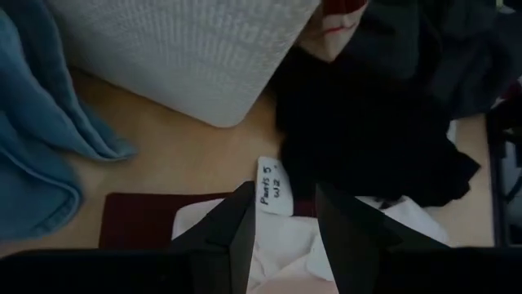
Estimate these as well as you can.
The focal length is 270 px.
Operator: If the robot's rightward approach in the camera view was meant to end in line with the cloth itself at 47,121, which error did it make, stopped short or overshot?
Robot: Overshot
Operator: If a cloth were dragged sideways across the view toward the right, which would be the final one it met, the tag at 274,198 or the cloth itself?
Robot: The tag
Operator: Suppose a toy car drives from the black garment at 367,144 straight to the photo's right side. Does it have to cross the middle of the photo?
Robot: No
